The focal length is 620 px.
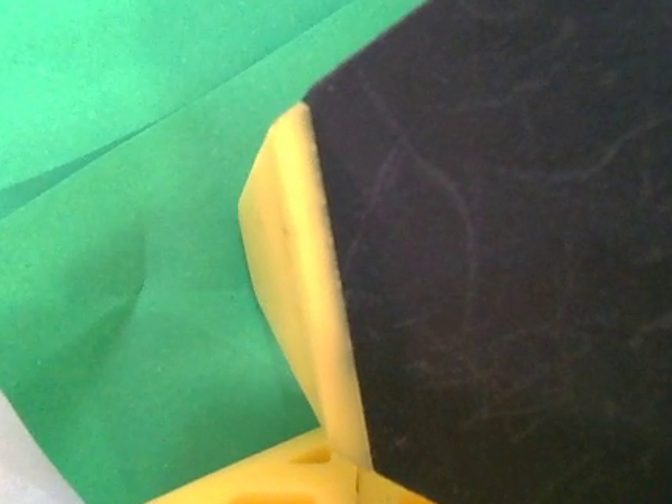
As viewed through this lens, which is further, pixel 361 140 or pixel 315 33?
pixel 315 33

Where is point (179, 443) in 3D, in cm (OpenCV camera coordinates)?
(-2.1, 2.6, 8.5)

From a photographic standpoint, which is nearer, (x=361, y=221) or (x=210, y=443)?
(x=361, y=221)

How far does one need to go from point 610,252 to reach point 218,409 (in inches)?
2.48

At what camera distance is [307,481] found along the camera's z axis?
0.07 m

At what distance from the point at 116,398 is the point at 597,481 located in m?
0.06

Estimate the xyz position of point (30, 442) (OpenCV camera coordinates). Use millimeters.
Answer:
(-40, 25, 81)

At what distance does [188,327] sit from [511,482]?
0.05 metres

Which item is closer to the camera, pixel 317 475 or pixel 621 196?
pixel 621 196

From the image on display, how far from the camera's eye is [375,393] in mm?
53

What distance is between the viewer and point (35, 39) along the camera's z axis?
0.08 metres

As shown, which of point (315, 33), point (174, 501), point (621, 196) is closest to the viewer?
point (621, 196)

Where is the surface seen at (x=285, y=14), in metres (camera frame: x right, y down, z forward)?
(-0.008, -0.038, 0.097)

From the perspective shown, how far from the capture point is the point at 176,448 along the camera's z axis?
8.5 cm

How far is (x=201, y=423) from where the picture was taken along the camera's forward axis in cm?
8.6

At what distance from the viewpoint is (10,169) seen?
79 mm

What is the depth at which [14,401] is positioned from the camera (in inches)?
3.14

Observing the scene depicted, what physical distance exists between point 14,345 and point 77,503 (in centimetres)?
2.3

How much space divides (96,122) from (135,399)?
3.8cm

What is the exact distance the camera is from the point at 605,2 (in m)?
0.04

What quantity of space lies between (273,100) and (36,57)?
33 mm

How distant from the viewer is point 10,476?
0.08 meters

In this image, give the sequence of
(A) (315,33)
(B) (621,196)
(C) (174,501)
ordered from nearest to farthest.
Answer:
(B) (621,196) → (C) (174,501) → (A) (315,33)
